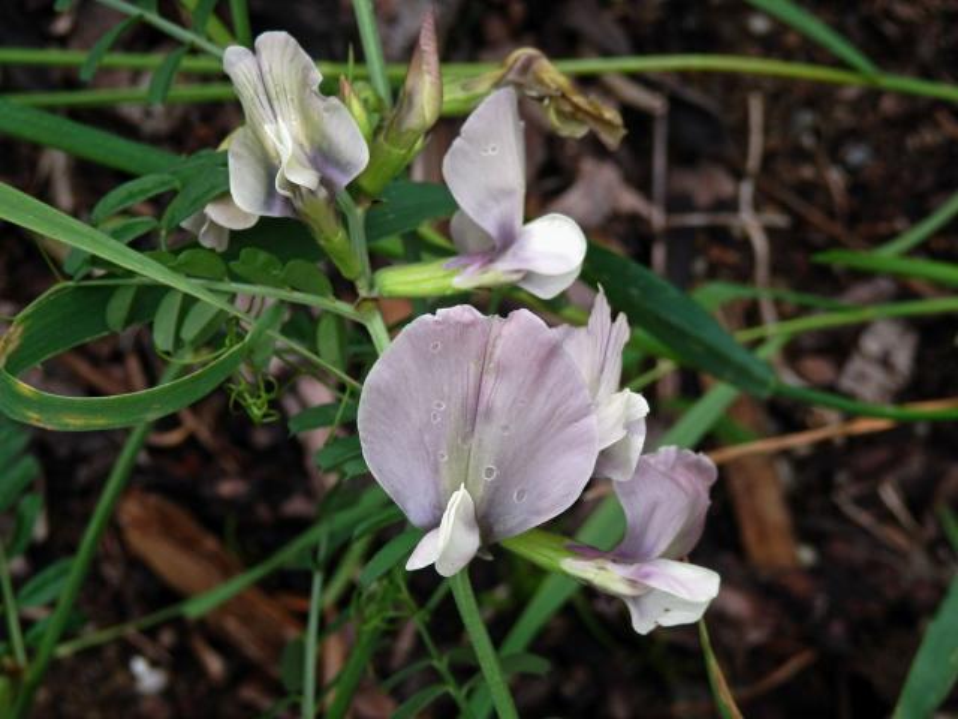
Q1. What would the flower cluster seen at (466,366) measure tip to tip?
A1. 2.0 inches

Q2. Width across the pale purple flower seen at (478,429), please.
A2. 0.7 inches

Q3. What is the distance between the camera and the green stem seen at (253,292)?
A3. 5.8 inches

Q4. Give me the depth of the pale purple flower seen at (478,429).
A4. 5.5 inches

